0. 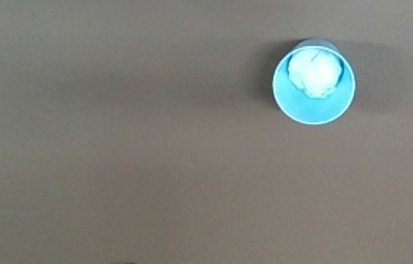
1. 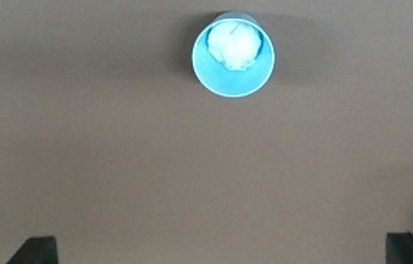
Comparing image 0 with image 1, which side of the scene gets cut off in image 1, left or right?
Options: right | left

left

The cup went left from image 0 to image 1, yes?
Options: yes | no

yes

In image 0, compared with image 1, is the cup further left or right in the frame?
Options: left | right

right

